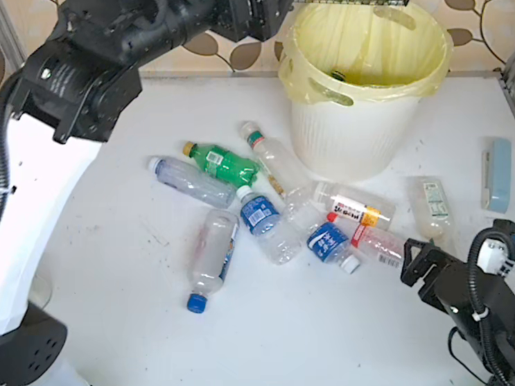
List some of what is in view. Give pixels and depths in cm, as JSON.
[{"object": "white ribbed waste bin", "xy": [352, 143], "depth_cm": 92.9}, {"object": "clear bottle green red neck", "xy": [276, 163], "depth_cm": 102.6}, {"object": "yellow bin liner bag", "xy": [346, 54], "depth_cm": 106.0}]
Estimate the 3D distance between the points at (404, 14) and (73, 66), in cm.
71.7
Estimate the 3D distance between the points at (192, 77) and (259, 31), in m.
0.746
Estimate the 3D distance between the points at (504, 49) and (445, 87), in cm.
43.2
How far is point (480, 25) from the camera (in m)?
1.147
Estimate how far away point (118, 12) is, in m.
0.409
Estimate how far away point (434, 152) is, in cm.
108.3
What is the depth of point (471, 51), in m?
1.189
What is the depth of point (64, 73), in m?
0.403
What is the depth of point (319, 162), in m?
1.061
